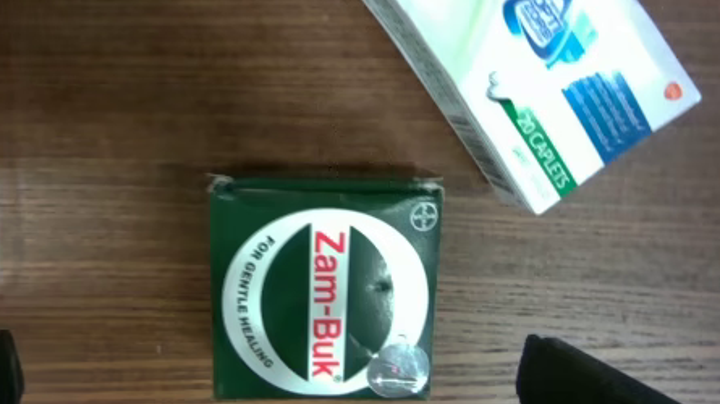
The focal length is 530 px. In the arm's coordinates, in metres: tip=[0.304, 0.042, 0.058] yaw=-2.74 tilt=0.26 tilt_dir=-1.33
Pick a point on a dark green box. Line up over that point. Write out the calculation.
Dark green box: at (326, 243)
Where the gripper would land: (276, 273)
Error right in the image ~ 0.012 m
Error up in the image ~ 0.008 m
Image right, in the arm's axes = (cos(yaw), sin(yaw)) = (cos(-2.74), sin(-2.74)) = (-0.920, -0.391)
Image up, in the arm's axes = (-sin(yaw), cos(yaw)) = (0.391, -0.920)
Move = error right * image right + error up * image up = 0.012 * (-0.920, -0.391) + 0.008 * (0.391, -0.920) = (-0.008, -0.012) m
Goal = tip + move = (0.304, 0.042) + (-0.008, -0.012) = (0.296, 0.030) m
Distance to move = sqrt((-0.008)**2 + (-0.012)**2) = 0.014 m
Already lined up (within 0.02 m)? 0.014 < 0.02, so yes
